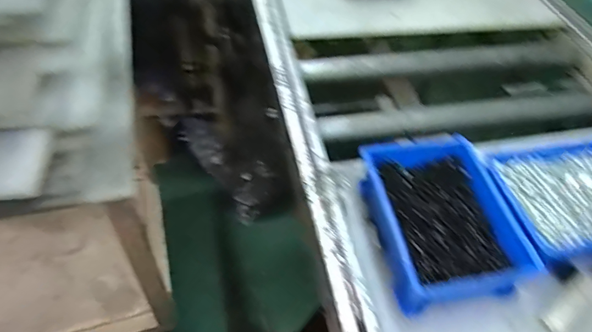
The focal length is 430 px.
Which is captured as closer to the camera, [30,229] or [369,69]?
[369,69]

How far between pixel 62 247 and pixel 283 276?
0.605 metres

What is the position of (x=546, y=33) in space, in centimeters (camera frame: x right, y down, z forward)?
(52.6, -27.9, 87.1)

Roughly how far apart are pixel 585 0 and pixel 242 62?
2.837 ft

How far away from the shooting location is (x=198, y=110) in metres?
1.261

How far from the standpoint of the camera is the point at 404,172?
0.547 metres

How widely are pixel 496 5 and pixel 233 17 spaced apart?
64.7cm

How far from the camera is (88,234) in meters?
1.194

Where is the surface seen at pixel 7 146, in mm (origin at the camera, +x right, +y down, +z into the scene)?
(-248, -17, 383)

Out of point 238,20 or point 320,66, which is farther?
point 238,20

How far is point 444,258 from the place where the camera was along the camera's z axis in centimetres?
47.0

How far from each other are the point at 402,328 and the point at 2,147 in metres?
0.418

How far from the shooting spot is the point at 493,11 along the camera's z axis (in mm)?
903

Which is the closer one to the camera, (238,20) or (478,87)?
(478,87)

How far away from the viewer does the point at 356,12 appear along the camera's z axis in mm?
886

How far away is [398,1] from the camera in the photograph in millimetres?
903

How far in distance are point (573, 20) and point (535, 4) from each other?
0.283 feet

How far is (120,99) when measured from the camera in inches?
25.70

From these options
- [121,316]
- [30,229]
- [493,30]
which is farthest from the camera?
[30,229]

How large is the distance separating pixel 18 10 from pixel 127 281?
0.881 meters

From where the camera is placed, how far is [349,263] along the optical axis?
19.68 inches

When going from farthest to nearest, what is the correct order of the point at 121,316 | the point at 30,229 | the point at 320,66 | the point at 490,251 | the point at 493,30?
the point at 30,229 > the point at 121,316 > the point at 493,30 > the point at 320,66 > the point at 490,251

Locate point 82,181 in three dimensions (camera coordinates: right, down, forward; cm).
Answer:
(-26.2, 1.9, 54.1)
